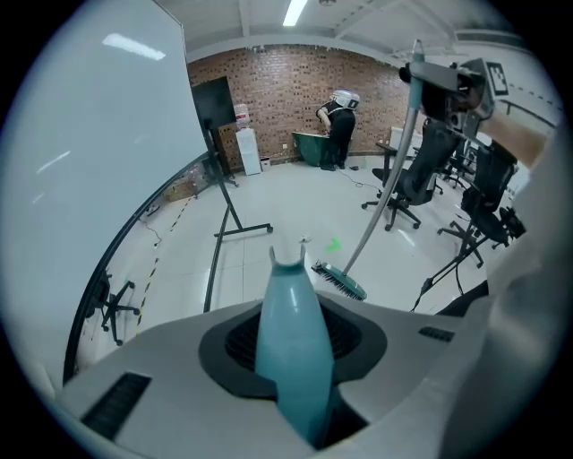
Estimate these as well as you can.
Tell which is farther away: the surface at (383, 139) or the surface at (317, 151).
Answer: The surface at (383, 139) is more distant.
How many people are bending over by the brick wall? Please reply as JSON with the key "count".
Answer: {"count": 1}
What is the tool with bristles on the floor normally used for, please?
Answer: Sweeping or scrubbing floors
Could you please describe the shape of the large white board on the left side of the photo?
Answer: It is a flat panel with straight edges and a rounded corner at the bottom.
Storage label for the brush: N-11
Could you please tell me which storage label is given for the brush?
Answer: N-11
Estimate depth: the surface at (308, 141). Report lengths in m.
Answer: 2.14 metres.
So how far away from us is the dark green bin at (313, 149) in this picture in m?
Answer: I'd estimate 2.23 metres.
